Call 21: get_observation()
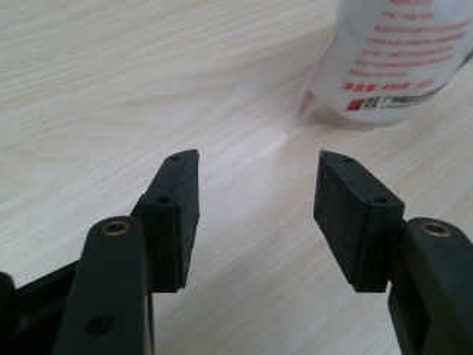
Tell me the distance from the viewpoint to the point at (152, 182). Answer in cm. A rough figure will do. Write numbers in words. nine centimetres
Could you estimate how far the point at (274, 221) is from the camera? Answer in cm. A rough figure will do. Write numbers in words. sixteen centimetres
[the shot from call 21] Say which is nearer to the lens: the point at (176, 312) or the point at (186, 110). the point at (176, 312)
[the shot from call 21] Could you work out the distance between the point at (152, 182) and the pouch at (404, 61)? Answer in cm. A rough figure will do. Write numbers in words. thirteen centimetres
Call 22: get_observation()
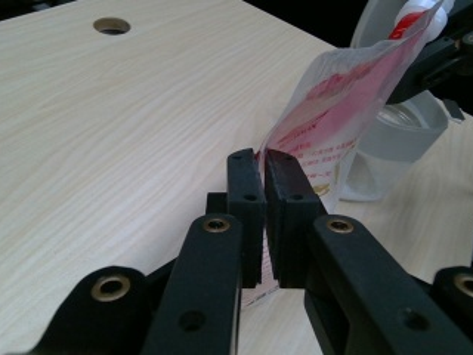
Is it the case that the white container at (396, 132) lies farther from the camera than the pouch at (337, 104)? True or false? true
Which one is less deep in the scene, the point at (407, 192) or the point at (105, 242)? the point at (105, 242)
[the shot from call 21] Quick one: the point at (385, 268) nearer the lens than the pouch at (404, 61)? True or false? true
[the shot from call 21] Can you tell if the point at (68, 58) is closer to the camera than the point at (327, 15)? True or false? true
